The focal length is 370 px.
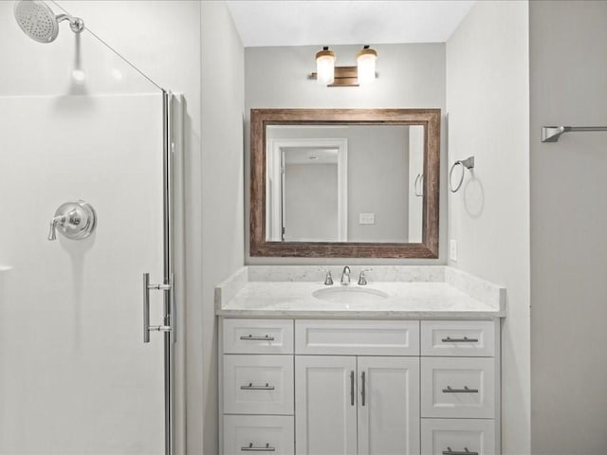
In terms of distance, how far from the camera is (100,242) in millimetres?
1227

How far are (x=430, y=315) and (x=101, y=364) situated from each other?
1.28 metres

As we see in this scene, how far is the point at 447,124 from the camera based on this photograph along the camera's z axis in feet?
7.20

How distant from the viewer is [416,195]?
2219 mm

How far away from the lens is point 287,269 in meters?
2.22

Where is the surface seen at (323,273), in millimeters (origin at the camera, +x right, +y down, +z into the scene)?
(123, 278, 2211)

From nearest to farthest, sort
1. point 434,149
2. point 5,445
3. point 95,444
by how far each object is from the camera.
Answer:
point 5,445
point 95,444
point 434,149

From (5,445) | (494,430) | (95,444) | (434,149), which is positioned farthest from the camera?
(434,149)

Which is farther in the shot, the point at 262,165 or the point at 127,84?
the point at 262,165

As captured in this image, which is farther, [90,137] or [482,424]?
[482,424]

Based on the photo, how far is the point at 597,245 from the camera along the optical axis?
136 cm

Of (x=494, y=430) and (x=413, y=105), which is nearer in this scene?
(x=494, y=430)

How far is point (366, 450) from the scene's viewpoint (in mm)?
1604

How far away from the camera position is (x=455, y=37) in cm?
206

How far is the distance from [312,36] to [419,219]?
1.25m

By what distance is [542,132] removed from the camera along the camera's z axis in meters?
1.36

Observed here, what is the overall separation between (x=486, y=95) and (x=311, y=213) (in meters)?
1.10

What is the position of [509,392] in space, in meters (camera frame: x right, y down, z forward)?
(0.86, 0.69, 1.52)

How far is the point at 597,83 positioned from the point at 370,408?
156 centimetres

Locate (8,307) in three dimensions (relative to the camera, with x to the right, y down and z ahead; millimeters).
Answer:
(-824, 223, 1021)

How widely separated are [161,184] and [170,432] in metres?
0.95

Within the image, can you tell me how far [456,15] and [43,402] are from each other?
244 cm

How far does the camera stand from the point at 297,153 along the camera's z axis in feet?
7.31
